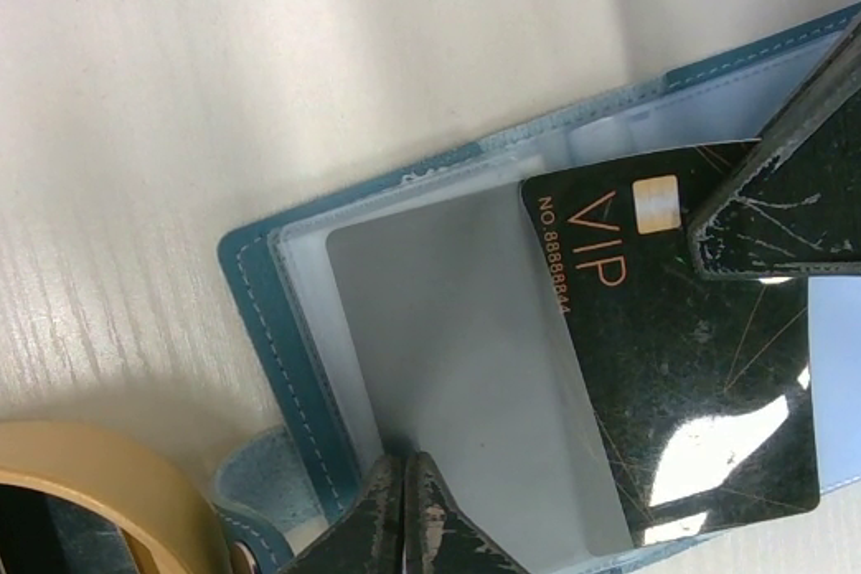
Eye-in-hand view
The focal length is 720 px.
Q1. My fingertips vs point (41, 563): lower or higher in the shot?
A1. higher

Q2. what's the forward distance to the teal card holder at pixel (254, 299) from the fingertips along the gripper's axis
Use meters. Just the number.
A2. 0.022

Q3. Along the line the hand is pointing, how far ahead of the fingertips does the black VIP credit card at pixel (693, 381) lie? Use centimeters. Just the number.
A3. 1.7

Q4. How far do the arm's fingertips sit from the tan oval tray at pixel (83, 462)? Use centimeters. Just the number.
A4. 6.2

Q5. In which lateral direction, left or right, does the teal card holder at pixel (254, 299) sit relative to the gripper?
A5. left

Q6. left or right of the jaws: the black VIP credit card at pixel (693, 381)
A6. right

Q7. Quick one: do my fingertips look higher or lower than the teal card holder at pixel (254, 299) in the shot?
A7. lower

